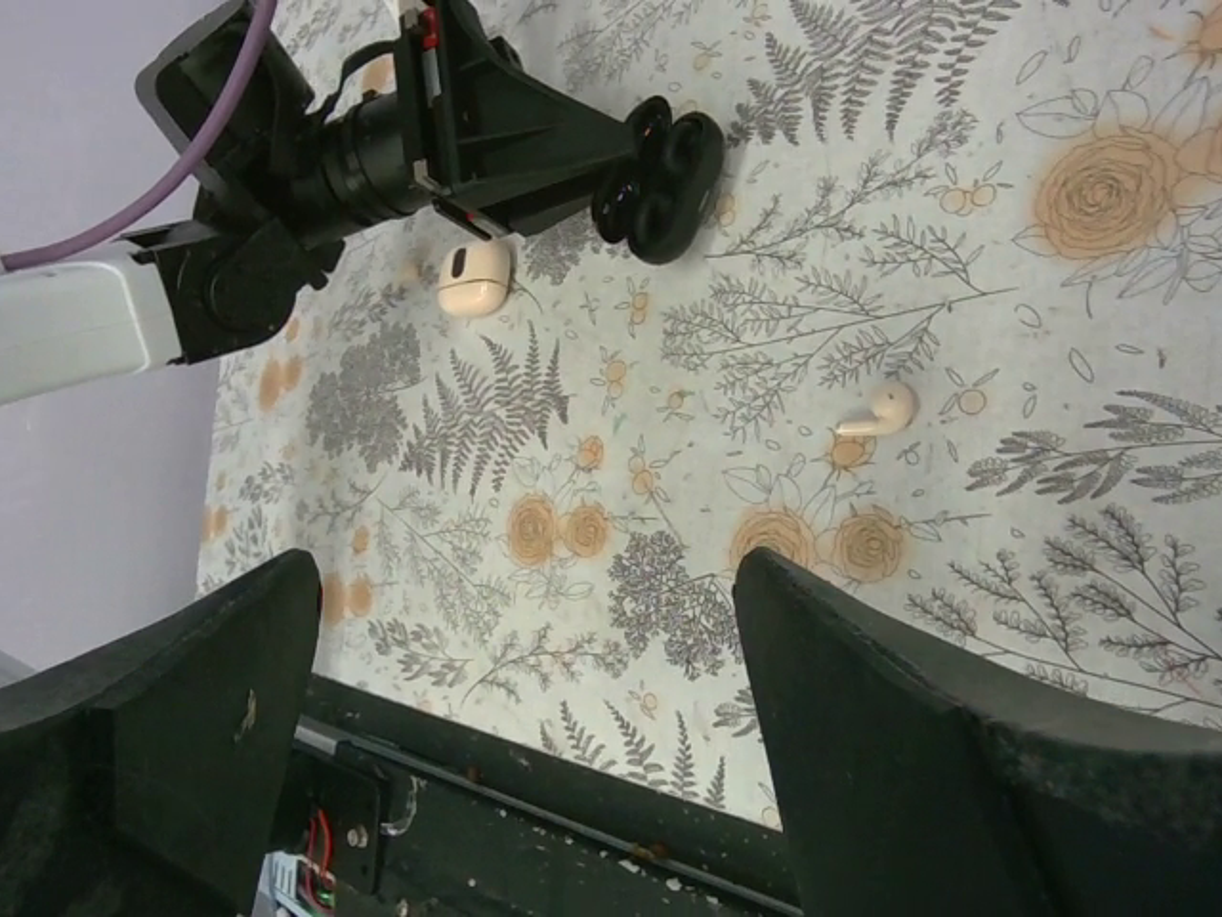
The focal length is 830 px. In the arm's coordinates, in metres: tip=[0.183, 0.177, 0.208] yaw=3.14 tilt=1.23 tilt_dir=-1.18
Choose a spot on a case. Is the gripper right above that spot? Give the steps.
Case: at (659, 169)
Spot straight below the gripper: (965, 591)
Gap right in the image ≈ -0.096 m
Gap up in the image ≈ 0.188 m
Image right, in the arm's axes = (cos(yaw), sin(yaw)) = (cos(3.14), sin(3.14)) = (-1.000, 0.002)
Image up, in the arm's axes = (-sin(yaw), cos(yaw)) = (-0.002, -1.000)
Move = gap right · image right + gap up · image up = -0.096 · (-1.000, 0.002) + 0.188 · (-0.002, -1.000) = (0.096, -0.188) m
New position = tip + move = (0.183, 0.177) + (0.096, -0.188) = (0.279, -0.011) m
Distance to move = √(0.096² + (-0.188)²) = 0.211 m
Lined up (within 0.02 m)? 0.211 ≥ 0.02, so no
